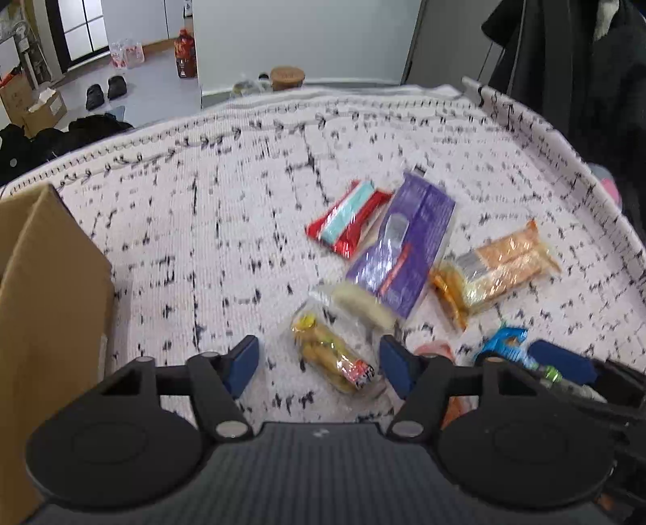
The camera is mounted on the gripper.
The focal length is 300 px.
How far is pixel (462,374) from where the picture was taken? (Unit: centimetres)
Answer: 8.5 cm.
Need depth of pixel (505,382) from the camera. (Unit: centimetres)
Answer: 7.9 cm.
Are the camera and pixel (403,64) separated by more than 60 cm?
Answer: Yes.
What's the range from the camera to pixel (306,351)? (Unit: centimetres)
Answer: 15.4 cm.
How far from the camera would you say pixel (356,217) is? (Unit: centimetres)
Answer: 19.6 cm.
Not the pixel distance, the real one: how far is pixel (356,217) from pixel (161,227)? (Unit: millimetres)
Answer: 145 mm.
